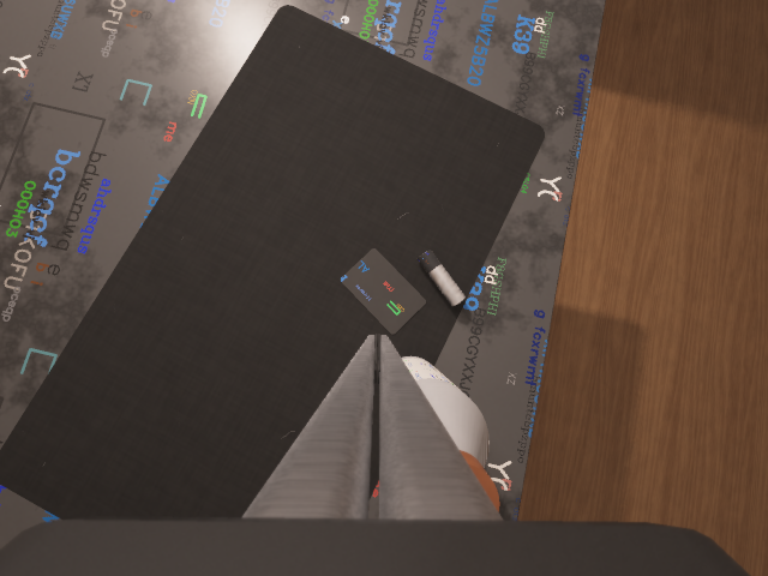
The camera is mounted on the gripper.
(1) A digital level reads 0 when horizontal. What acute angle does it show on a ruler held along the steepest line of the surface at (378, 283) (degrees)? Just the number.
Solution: 0
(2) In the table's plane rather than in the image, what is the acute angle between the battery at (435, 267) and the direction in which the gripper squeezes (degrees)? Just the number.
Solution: 53
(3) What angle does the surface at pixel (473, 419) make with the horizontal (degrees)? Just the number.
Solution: 62
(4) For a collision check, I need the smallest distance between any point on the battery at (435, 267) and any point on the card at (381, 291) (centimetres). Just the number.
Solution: 1.9
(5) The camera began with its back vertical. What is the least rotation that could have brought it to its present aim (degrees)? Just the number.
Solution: 84
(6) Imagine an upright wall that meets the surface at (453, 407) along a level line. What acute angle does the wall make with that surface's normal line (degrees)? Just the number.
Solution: 62
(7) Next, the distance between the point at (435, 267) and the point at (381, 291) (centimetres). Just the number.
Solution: 6.5
